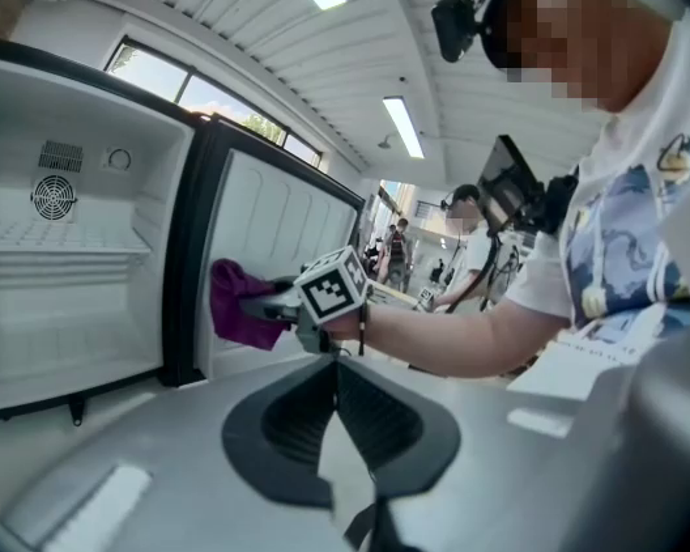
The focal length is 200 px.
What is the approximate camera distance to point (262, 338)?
31.1 centimetres

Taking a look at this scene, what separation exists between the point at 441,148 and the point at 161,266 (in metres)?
3.109

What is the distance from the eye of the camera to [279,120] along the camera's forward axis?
7.678ft

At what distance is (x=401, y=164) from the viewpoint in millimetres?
3426

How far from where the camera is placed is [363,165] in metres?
3.819

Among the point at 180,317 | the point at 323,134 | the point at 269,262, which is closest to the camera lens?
the point at 180,317

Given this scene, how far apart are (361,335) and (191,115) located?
37.5 centimetres

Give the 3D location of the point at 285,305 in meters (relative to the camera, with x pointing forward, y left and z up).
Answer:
(0.254, 0.079, -0.040)

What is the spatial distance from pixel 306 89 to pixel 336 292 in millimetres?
2893

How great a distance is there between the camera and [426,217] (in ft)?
13.159

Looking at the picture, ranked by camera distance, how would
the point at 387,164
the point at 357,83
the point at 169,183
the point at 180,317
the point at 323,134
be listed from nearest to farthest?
the point at 169,183 < the point at 180,317 < the point at 357,83 < the point at 323,134 < the point at 387,164

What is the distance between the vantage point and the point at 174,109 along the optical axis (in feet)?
0.448

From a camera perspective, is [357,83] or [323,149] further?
[323,149]

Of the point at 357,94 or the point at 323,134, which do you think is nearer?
the point at 357,94

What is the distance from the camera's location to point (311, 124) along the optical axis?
8.106ft

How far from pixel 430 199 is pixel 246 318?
14.571 feet

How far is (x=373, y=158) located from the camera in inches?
142.55

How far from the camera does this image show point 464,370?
269mm

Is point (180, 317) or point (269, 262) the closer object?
point (180, 317)

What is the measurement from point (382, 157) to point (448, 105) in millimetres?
2022

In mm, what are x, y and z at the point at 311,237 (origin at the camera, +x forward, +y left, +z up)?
(405, 70, 81)

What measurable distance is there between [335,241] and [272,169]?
23.0cm

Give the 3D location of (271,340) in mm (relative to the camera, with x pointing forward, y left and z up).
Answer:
(319, 126, -113)
